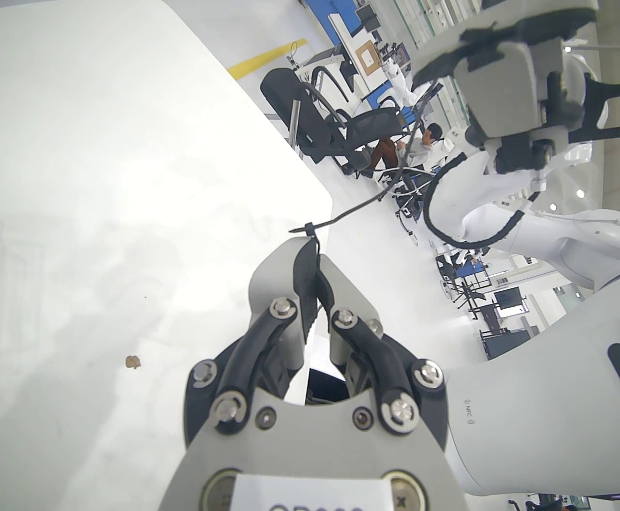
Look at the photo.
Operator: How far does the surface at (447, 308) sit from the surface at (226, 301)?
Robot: approx 5.022 metres
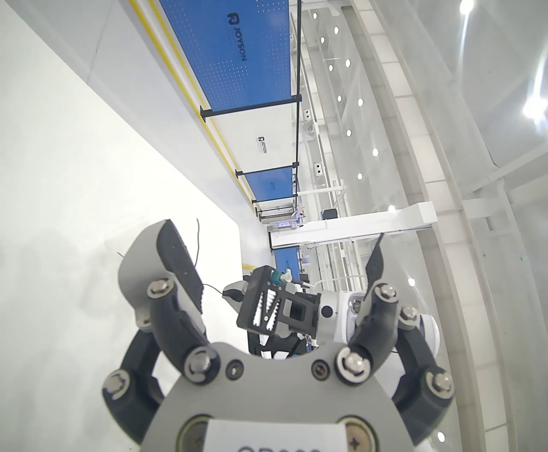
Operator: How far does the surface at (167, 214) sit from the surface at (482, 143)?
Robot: approx 4.886 metres
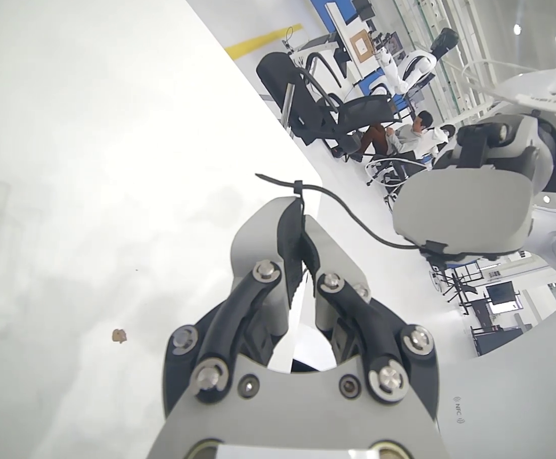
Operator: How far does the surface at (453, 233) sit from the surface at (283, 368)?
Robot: approx 0.336 metres
